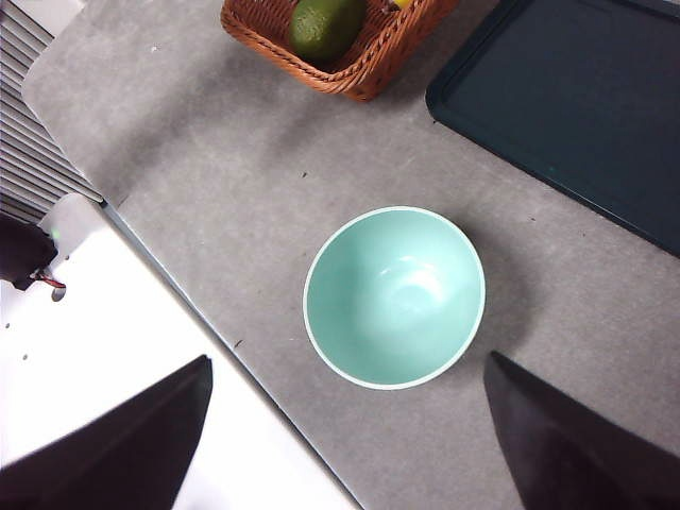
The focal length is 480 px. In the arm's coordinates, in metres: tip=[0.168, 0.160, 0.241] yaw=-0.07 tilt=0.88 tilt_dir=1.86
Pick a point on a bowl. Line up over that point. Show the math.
Bowl: pixel (394, 296)
Where the gripper would land: (480, 435)
Offset right in the picture ≈ -0.051 m
Offset up in the picture ≈ 0.097 m
Picture right, in the arm's axes = (cos(yaw), sin(yaw)) = (cos(-0.07), sin(-0.07)) = (0.998, -0.070)
Picture up, in the arm's axes = (-sin(yaw), cos(yaw)) = (0.070, 0.998)
Move = offset right × picture right + offset up × picture up = -0.051 × (0.998, -0.070) + 0.097 × (0.070, 0.998) = (-0.044, 0.100) m
Target = tip + move = (0.168, 0.160) + (-0.044, 0.100) = (0.124, 0.260) m
Distance to move = √((-0.044)² + 0.100²) = 0.109 m
Already lined up (within 0.02 m)? 0.109 ≥ 0.02, so no
